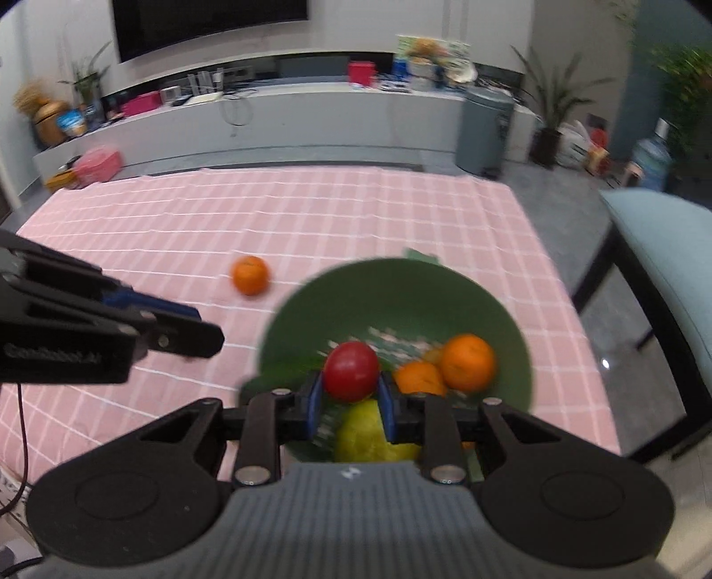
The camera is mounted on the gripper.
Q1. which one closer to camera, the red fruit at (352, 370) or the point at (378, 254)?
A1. The red fruit at (352, 370).

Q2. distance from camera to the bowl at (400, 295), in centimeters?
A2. About 30.4 centimeters.

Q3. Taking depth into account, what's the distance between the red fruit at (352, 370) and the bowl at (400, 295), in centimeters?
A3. About 17.4 centimeters.

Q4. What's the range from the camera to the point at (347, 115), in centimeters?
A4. About 150.6 centimeters.

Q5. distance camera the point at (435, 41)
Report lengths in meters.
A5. About 1.334 meters.

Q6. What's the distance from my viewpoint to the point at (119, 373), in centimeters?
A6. About 7.9 centimeters.

